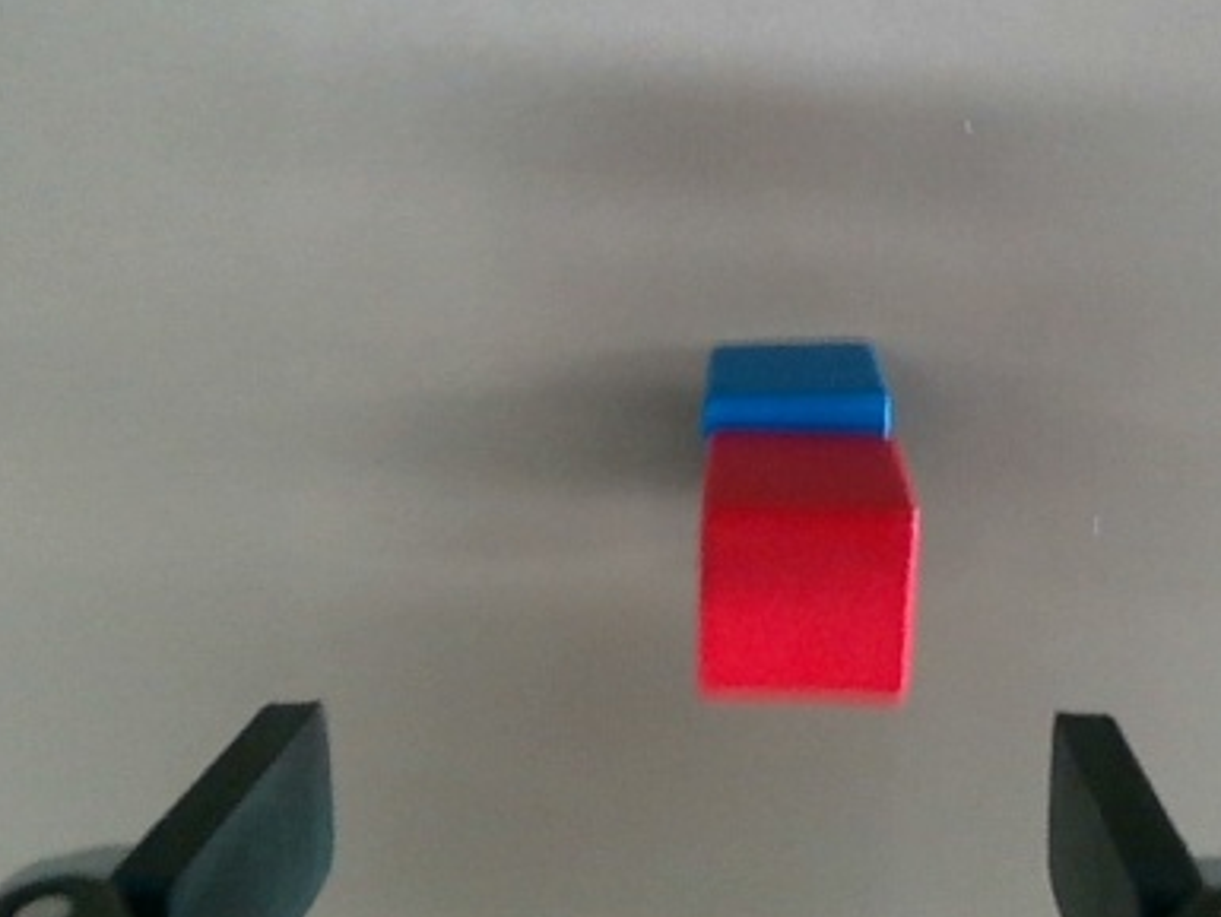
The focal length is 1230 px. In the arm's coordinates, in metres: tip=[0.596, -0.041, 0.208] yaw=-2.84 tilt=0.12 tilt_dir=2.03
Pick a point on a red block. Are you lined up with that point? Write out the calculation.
Red block: pixel (813, 521)
Spot straight below the gripper: (724, 326)
Error right in the picture ~ 0.021 m
Error up in the picture ~ -0.017 m
Picture right, in the arm's axes = (cos(yaw), sin(yaw)) = (cos(-2.84), sin(-2.84)) = (-0.955, -0.297)
Picture up, in the arm's axes = (-sin(yaw), cos(yaw)) = (0.297, -0.955)
Move = error right * picture right + error up * picture up = 0.021 * (-0.955, -0.297) + (-0.017) * (0.297, -0.955) = (-0.025, 0.010) m
Goal = tip + move = (0.596, -0.041) + (-0.025, 0.010) = (0.571, -0.031) m
Length of the move = sqrt((-0.025)**2 + 0.010**2) = 0.027 m
Lined up (within 0.02 m)? 0.027 >= 0.02, so no
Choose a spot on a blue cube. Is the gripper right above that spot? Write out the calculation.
Blue cube: pixel (769, 388)
Spot straight below the gripper: (724, 326)
Error right in the picture ~ 0.013 m
Error up in the picture ~ -0.009 m
Picture right, in the arm's axes = (cos(yaw), sin(yaw)) = (cos(-2.84), sin(-2.84)) = (-0.955, -0.297)
Picture up, in the arm's axes = (-sin(yaw), cos(yaw)) = (0.297, -0.955)
Move = error right * picture right + error up * picture up = 0.013 * (-0.955, -0.297) + (-0.009) * (0.297, -0.955) = (-0.015, 0.005) m
Goal = tip + move = (0.596, -0.041) + (-0.015, 0.005) = (0.581, -0.036) m
Length of the move = sqrt((-0.015)**2 + 0.005**2) = 0.016 m
Lined up (within 0.02 m)? 0.016 < 0.02, so yes
